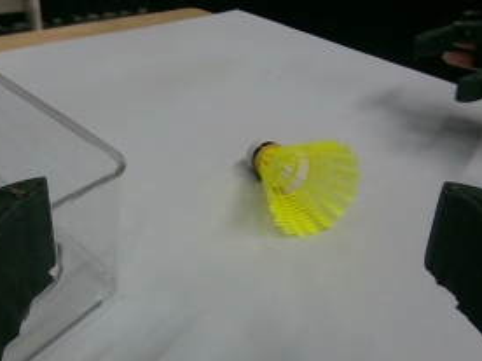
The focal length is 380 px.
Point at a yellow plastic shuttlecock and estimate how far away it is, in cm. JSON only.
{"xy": [308, 171], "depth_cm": 27.1}
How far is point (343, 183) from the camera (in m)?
0.253
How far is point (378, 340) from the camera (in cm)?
19.4
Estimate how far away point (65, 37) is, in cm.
46.5
